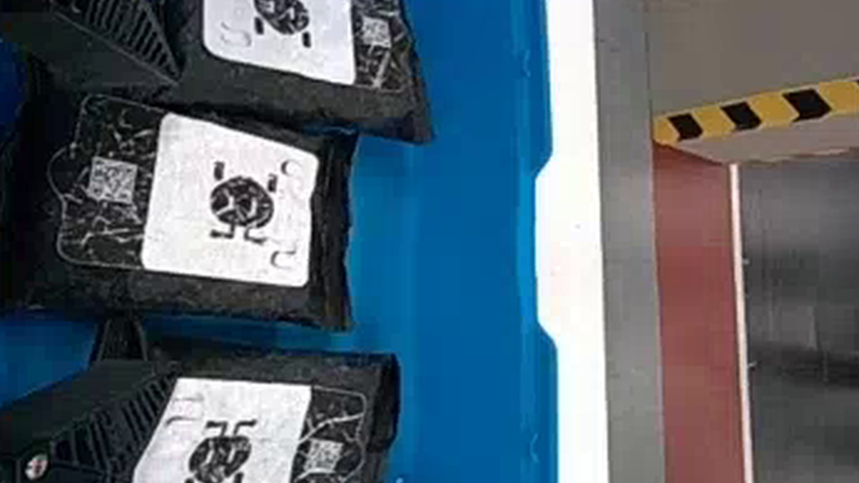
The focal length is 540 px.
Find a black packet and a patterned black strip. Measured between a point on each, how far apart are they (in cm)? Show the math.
Black packet: at (158, 217), depth ≈ 19.8 cm
Patterned black strip: at (812, 108), depth ≈ 177.6 cm
Gap in the image plane ≈ 159.0 cm
Depth gap = 177.6 - 19.8 = 157.8 cm
Distance = sqrt(gap in the image plane^2 + depth gap^2) = sqrt(159.0^2 + 157.8^2) = 224.0 cm
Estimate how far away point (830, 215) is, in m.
3.90
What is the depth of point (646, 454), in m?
1.98
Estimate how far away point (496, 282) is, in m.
0.26
